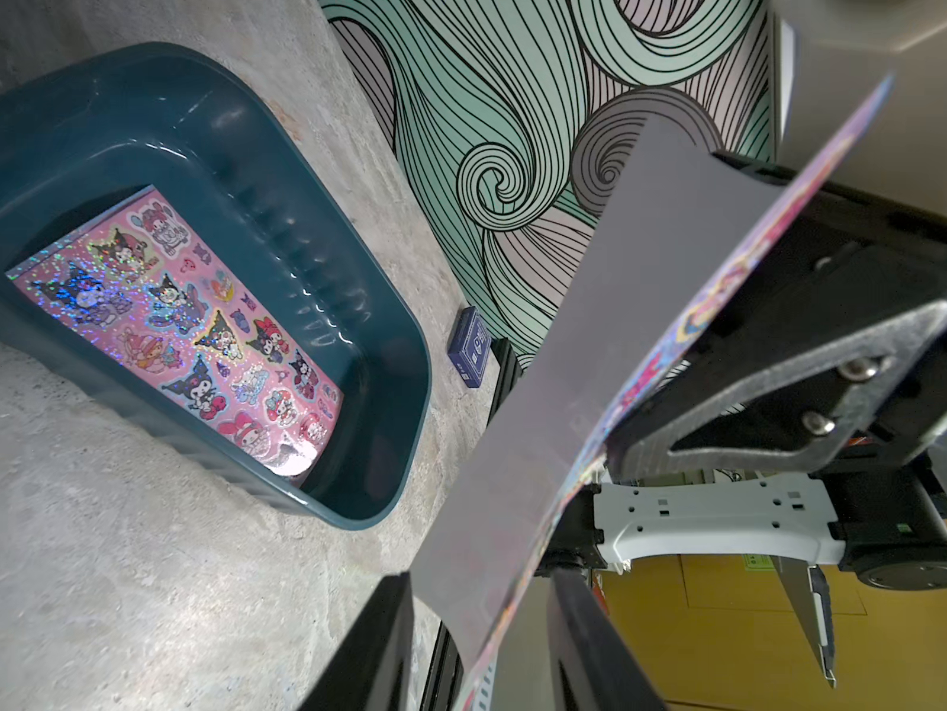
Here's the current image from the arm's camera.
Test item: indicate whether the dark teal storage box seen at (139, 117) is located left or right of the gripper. Left.
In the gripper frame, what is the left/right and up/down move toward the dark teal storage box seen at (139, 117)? Left 6.8 inches; up 4.0 inches.
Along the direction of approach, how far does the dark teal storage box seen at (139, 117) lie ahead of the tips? 6.8 inches.
